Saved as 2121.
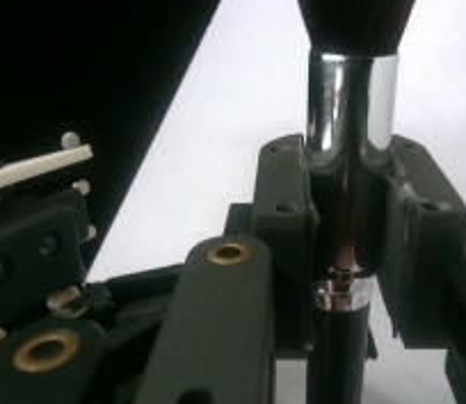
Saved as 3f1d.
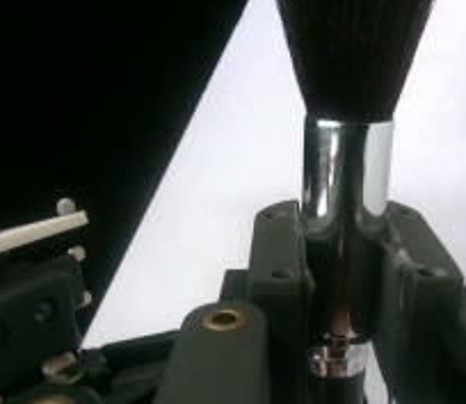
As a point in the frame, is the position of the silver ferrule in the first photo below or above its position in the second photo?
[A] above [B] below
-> [A] above
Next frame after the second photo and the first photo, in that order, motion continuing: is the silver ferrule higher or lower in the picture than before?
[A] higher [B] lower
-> [A] higher
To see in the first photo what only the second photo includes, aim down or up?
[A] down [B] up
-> [B] up
